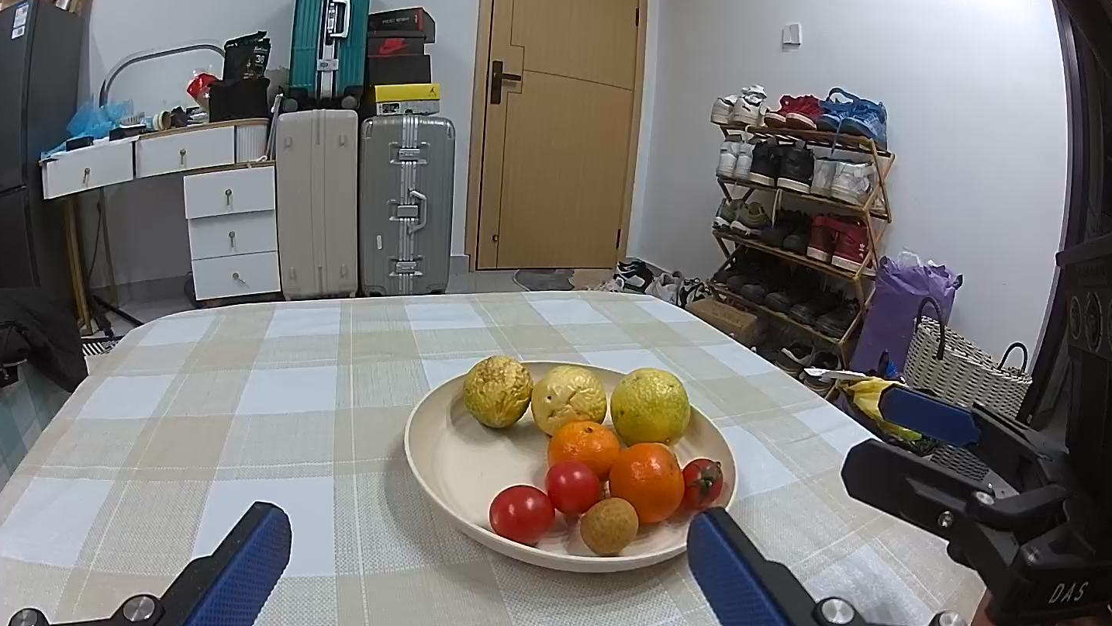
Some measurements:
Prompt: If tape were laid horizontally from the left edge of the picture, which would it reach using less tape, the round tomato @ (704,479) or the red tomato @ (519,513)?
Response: the red tomato

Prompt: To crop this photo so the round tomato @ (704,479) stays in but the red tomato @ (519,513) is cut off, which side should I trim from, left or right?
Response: left

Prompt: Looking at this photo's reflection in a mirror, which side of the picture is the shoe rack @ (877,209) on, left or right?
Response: left

